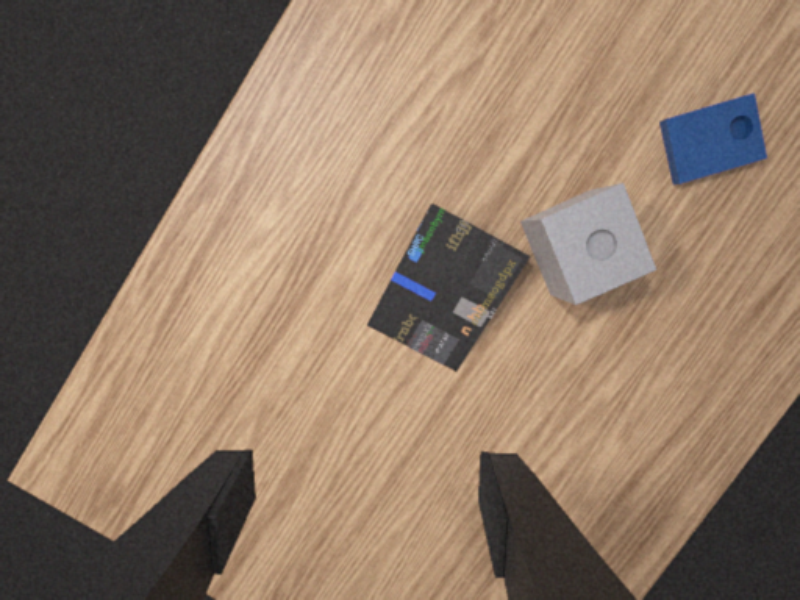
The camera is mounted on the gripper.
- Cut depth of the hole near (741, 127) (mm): 9
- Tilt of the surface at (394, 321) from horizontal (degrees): 14
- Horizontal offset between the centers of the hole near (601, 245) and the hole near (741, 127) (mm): 169
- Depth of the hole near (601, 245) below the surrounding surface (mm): 7
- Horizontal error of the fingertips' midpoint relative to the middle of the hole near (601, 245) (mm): 178
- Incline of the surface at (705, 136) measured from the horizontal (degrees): 0
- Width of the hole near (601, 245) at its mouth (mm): 24
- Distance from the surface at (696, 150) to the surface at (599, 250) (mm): 138
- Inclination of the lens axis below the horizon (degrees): 83
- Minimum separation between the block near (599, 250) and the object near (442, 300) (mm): 10
